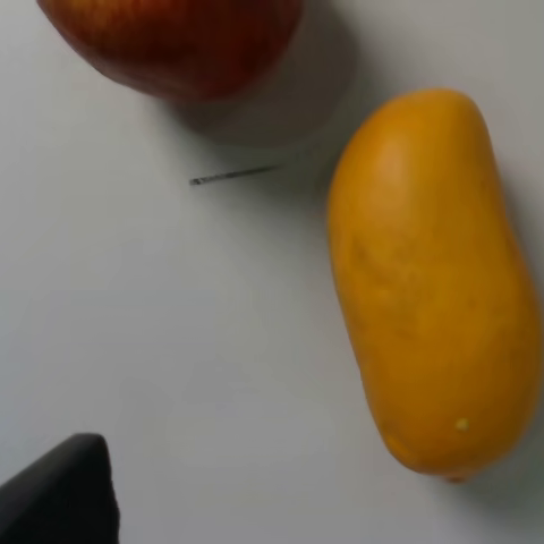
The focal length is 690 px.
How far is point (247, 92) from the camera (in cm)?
26.0
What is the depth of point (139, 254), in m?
0.27
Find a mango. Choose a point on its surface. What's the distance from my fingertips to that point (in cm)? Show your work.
Where the fingertips would meet: pixel (377, 445), depth ≈ 12.0 cm
Mango: pixel (434, 285), depth ≈ 20.4 cm
Forward = object depth - fingertip depth = 20.4 - 12.0 = 8.4 cm
Right of the fingertips ≈ 1.9 cm
Down from the fingertips ≈ -2.6 cm
Distance = sqrt(forward^2 + right^2 + down^2) = sqrt(8.4^2 + 1.9^2 + (-2.6)^2) = 9.0 cm
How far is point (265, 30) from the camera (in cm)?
21.2
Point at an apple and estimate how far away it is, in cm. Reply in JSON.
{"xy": [173, 43], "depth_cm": 19.3}
